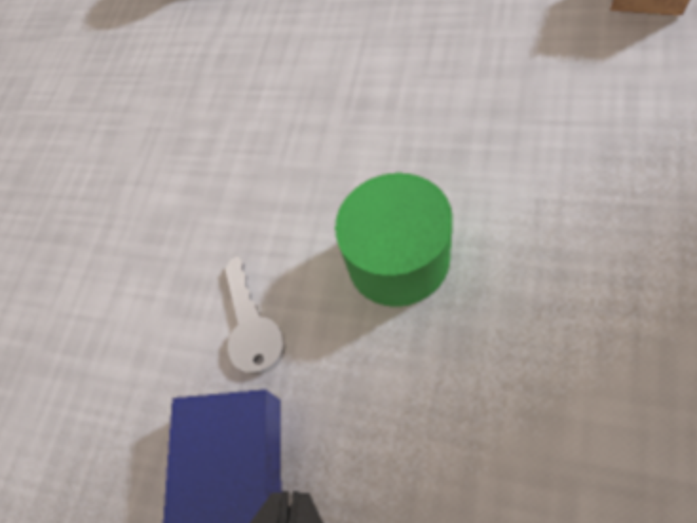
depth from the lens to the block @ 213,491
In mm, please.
The block @ 213,491 appears at a camera distance of 130 millimetres.

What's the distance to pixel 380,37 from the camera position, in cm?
The z-distance from the camera to pixel 380,37 is 23 centimetres.

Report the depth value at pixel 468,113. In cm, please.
Measured from the camera, pixel 468,113 is 20 centimetres away.

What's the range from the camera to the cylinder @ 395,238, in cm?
From where the picture was taken, the cylinder @ 395,238 is about 15 centimetres away.

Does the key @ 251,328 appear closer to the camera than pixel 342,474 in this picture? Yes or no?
no

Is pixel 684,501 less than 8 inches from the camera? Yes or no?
yes

